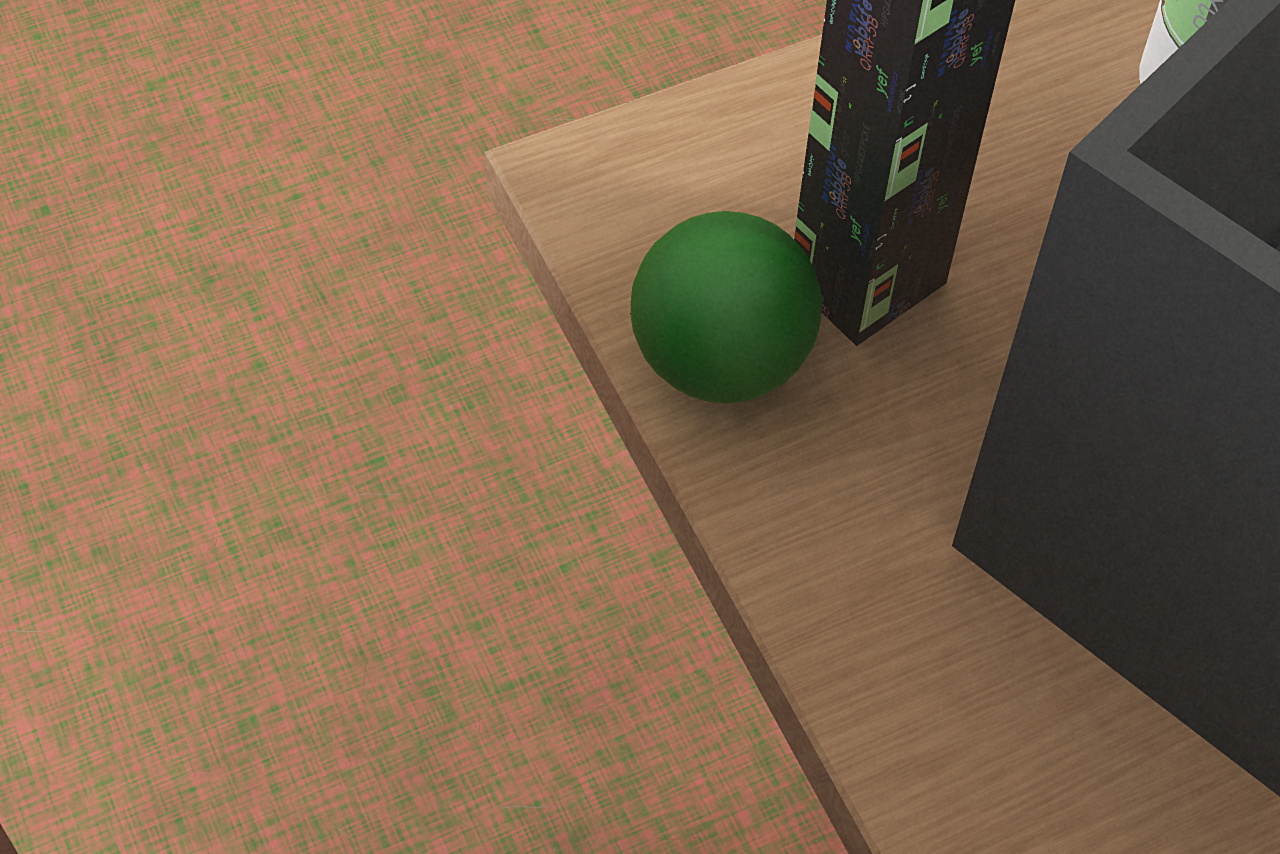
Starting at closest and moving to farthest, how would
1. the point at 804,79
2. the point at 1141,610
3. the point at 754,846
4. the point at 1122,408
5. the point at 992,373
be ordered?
the point at 1122,408 → the point at 1141,610 → the point at 992,373 → the point at 804,79 → the point at 754,846

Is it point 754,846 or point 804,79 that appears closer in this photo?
point 804,79

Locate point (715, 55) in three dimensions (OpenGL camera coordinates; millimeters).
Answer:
(65, 321, -1891)

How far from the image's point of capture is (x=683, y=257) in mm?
762

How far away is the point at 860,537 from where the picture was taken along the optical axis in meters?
0.78

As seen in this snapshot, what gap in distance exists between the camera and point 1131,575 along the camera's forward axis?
0.71m

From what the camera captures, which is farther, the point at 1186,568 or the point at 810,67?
the point at 810,67

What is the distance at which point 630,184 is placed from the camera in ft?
2.83

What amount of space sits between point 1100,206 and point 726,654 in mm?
1016

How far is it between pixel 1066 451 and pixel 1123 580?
0.05 meters

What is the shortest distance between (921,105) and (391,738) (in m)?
0.93

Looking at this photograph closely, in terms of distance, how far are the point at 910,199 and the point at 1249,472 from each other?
0.18 metres

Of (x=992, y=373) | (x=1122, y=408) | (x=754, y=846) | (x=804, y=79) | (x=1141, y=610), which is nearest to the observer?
(x=1122, y=408)

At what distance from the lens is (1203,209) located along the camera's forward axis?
1.910ft

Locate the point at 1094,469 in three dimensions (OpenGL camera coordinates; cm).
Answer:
(14.2, -1.3, -68.2)

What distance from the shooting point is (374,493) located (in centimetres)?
165.1

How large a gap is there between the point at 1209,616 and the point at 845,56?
0.704 feet

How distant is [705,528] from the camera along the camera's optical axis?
2.557ft

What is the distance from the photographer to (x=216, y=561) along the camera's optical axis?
1617mm

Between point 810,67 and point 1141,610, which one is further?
point 810,67

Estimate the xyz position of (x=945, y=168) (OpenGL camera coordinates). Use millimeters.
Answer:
(106, 90, -762)

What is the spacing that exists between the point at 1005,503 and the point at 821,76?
0.16m

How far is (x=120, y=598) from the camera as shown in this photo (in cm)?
159.9
